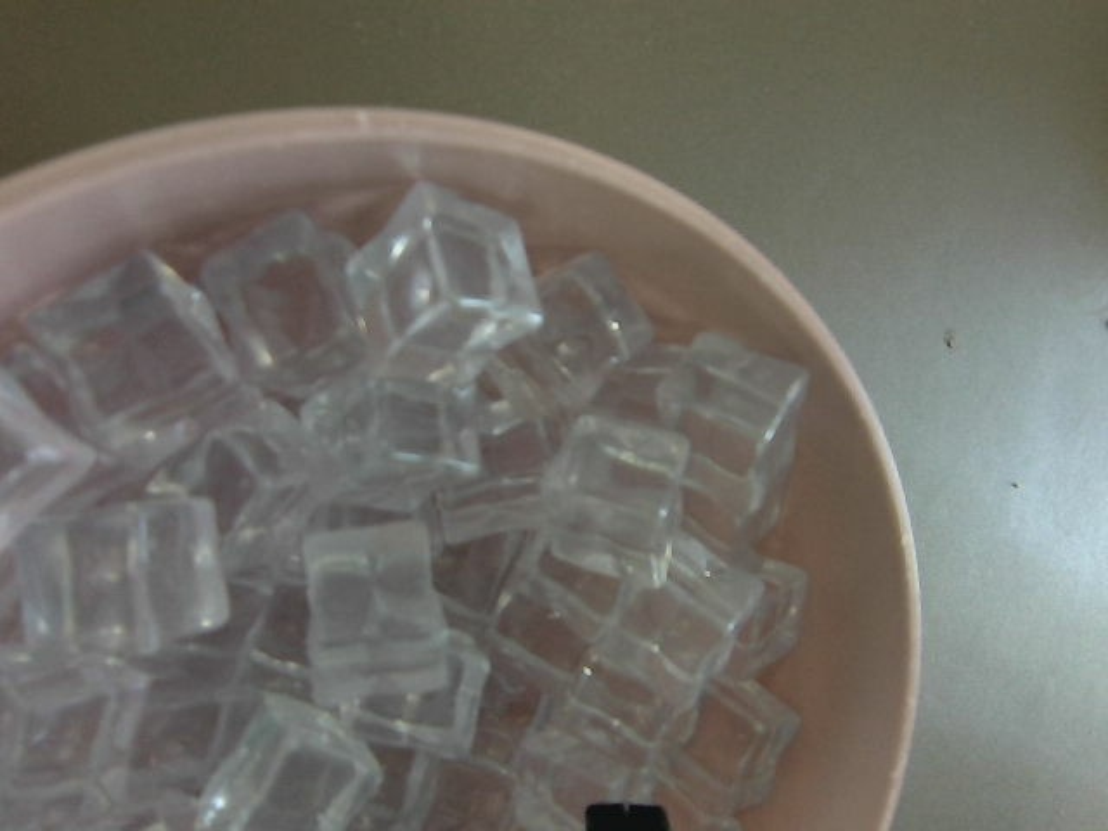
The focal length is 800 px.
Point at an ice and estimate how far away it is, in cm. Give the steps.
Location: (116, 579)
Endpoints: (108, 506), (132, 651)
Apparent size = √((132 - 108)² + (651 - 506)²) = 147 px
Actual size ≈ 2.4 cm
Distance from the camera = focal length × actual size / apparent size = 800 × 2.4 / 147 = 13.1 cm
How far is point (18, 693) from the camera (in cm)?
12.5
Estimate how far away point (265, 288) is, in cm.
12.5
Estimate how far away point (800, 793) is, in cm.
17.6
